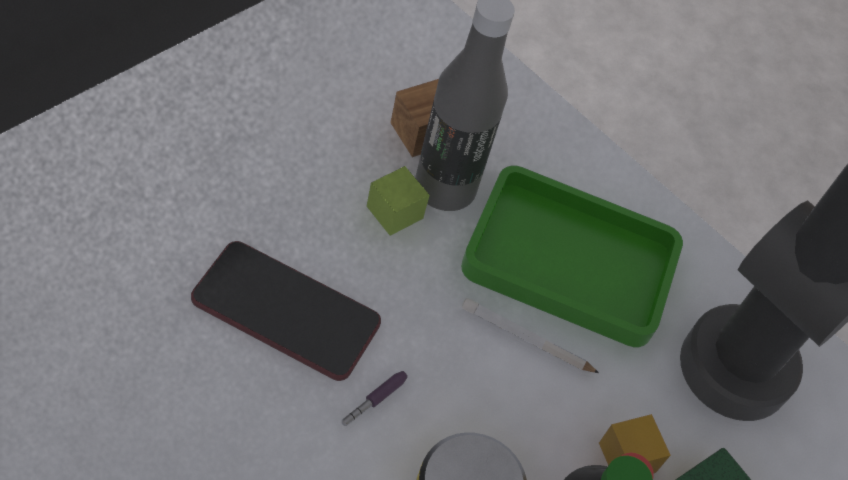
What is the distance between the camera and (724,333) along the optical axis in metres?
0.939

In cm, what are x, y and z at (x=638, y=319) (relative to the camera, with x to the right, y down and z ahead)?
(19.2, 7.1, 99.7)

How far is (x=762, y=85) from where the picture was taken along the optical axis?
97.03 inches

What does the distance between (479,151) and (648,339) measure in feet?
0.726

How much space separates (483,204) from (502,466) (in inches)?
10.92

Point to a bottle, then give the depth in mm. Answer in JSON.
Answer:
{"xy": [467, 111], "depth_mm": 921}

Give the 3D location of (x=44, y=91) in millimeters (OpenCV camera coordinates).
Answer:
(-373, -146, 1097)

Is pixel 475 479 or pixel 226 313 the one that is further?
pixel 226 313

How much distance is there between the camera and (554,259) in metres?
1.019

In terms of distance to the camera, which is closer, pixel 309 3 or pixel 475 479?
pixel 475 479

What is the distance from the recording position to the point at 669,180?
7.447 feet

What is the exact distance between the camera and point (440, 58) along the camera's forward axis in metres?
1.142

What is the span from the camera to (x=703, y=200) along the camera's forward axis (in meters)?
2.254

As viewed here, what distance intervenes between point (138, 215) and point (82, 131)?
0.108 m

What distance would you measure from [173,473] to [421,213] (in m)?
0.320

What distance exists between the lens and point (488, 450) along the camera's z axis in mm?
869

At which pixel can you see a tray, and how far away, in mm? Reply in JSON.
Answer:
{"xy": [574, 256], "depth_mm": 1025}

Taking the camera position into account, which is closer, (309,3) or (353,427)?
(353,427)

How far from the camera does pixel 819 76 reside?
2.508 m
